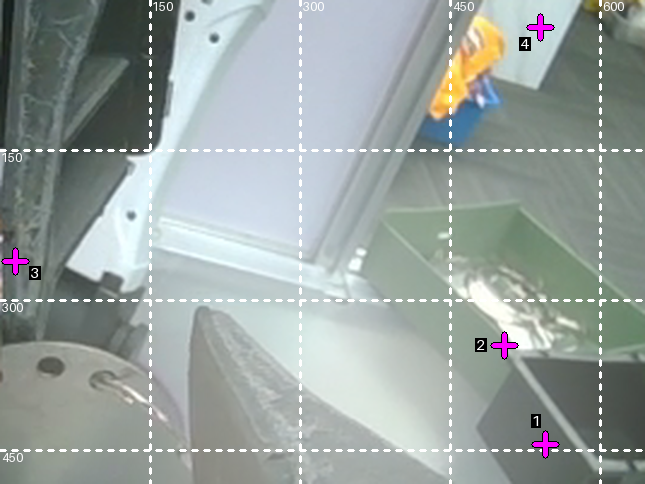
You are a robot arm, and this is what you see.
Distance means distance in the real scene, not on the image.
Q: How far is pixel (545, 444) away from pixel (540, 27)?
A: 3650 mm.
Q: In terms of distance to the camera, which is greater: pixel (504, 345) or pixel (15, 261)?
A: Pixel (504, 345).
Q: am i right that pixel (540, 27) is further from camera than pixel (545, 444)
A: Yes.
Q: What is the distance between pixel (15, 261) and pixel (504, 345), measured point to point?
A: 771 mm.
